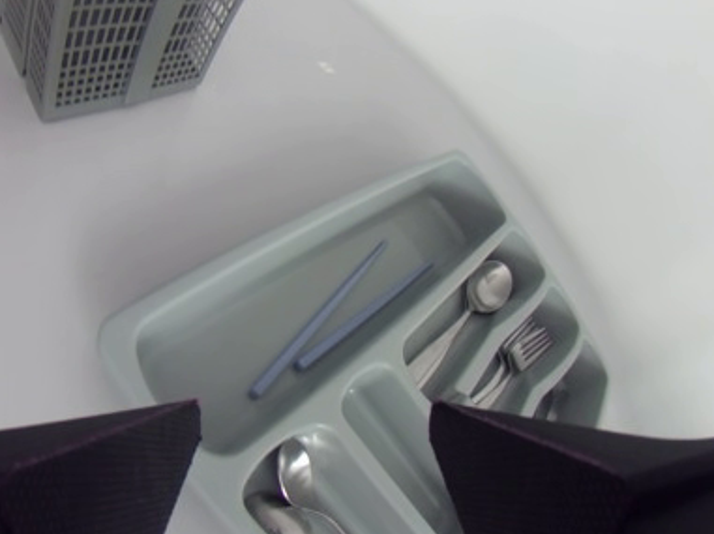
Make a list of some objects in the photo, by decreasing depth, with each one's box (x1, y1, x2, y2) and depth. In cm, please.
- metal fork: [470, 319, 553, 407], 36.4 cm
- metal spoon: [409, 260, 513, 388], 36.3 cm
- blue chopstick: [247, 240, 388, 399], 26.7 cm

